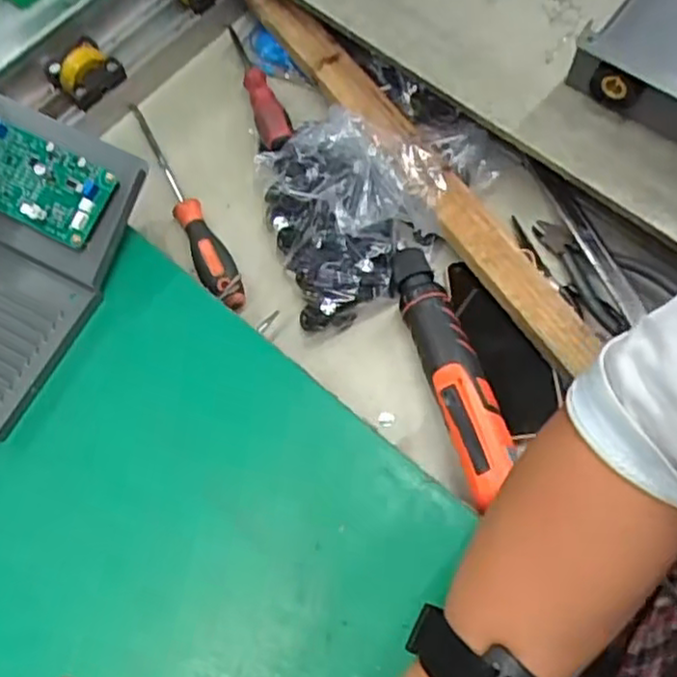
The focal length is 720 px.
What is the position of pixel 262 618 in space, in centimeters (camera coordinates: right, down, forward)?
(-4.6, 16.9, 43.7)

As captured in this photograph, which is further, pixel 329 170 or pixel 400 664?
pixel 329 170

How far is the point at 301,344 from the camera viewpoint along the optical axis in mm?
601

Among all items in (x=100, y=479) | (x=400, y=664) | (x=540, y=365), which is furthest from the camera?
(x=540, y=365)

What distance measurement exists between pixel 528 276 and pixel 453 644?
348 mm

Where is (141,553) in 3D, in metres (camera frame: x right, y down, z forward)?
(-0.125, 0.136, 0.459)

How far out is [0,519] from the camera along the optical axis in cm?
46.6

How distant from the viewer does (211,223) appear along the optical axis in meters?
0.640

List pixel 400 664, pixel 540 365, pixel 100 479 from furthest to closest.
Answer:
pixel 540 365 > pixel 100 479 > pixel 400 664

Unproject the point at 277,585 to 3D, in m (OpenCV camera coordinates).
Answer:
(-0.038, 0.152, 0.444)

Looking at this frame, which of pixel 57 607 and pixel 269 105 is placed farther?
pixel 269 105

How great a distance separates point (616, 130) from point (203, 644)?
19.14 inches

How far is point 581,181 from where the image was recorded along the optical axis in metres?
0.571

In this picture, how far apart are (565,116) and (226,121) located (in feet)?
1.006

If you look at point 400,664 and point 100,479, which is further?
point 100,479

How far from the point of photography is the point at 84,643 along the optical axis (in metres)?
0.443

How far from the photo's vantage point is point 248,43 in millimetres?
695

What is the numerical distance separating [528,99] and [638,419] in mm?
457

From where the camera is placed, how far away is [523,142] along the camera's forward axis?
590mm

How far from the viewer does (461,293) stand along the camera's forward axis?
0.607m

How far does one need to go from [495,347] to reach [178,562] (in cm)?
30.3

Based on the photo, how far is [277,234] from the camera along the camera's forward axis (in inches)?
24.43

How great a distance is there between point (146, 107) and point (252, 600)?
45.0cm
